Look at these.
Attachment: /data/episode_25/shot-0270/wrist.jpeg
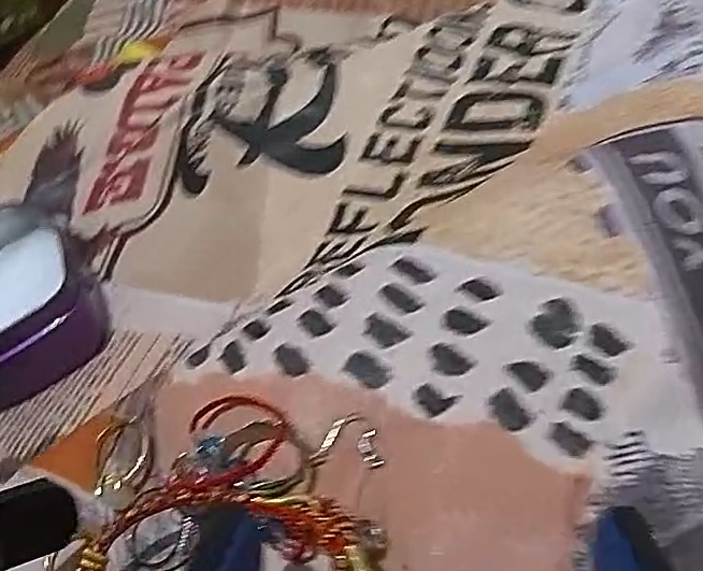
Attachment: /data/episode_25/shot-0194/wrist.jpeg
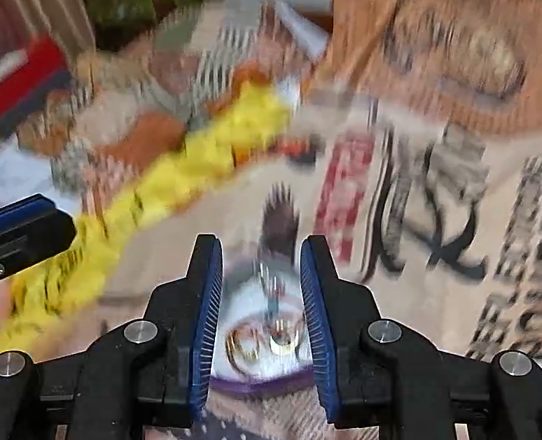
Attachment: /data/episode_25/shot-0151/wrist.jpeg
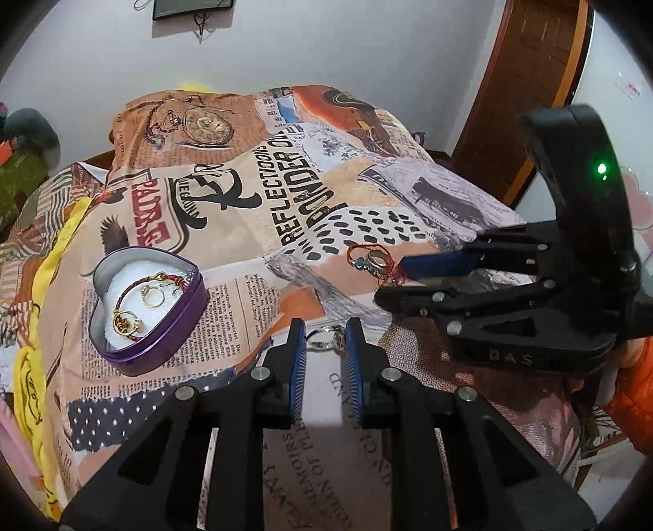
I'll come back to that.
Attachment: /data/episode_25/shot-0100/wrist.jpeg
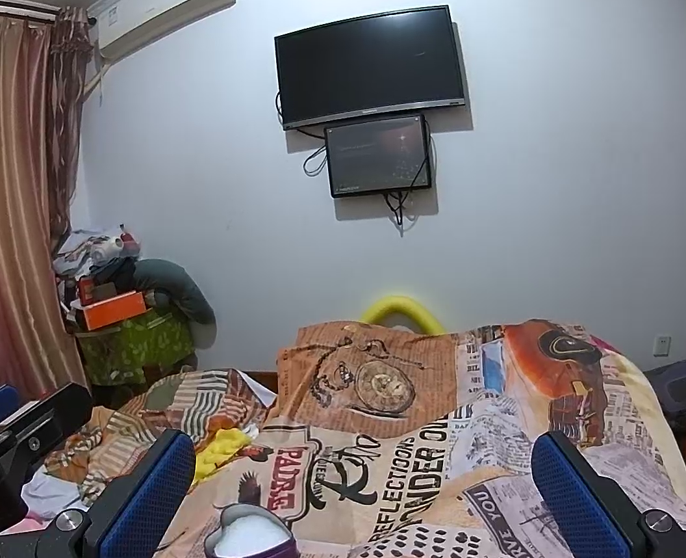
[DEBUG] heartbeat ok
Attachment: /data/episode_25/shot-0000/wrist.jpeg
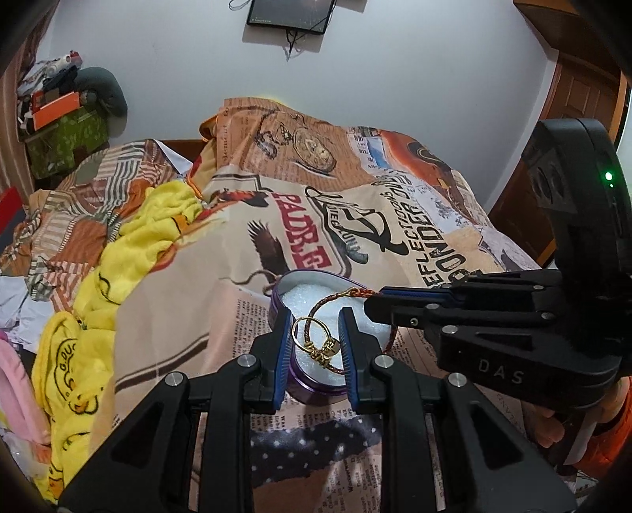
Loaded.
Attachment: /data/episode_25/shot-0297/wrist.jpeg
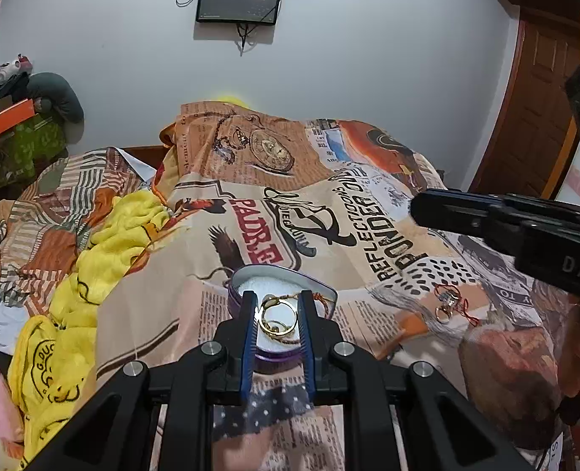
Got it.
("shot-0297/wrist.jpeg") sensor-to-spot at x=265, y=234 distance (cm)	32.2
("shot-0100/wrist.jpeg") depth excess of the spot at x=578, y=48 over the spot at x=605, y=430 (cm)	69.4
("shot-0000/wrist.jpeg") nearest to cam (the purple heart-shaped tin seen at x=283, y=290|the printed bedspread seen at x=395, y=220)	purple heart-shaped tin
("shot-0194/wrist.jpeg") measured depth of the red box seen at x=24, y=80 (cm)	100.9
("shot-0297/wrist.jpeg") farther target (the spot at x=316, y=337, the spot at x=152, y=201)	spot at x=152, y=201
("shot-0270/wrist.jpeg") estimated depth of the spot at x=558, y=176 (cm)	18.7
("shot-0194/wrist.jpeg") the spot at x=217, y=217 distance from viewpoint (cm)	37.4
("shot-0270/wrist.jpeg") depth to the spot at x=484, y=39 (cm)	30.7
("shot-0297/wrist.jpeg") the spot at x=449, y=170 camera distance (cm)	190.1
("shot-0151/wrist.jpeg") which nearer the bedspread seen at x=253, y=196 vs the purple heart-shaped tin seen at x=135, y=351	purple heart-shaped tin
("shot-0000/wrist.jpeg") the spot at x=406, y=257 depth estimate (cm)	27.9
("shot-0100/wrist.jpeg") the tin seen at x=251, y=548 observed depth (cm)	35.6
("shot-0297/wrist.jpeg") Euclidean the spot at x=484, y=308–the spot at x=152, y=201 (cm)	56.3
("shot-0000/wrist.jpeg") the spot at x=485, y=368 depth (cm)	6.7
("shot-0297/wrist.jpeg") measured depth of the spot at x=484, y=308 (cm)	23.2
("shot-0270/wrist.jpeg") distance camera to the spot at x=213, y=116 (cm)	33.0
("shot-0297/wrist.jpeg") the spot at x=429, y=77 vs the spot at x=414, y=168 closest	spot at x=414, y=168
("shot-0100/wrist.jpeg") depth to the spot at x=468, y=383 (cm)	83.0
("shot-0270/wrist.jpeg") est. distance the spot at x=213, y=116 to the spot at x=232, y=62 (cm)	4.4
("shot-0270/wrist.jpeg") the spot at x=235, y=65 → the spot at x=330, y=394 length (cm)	24.7
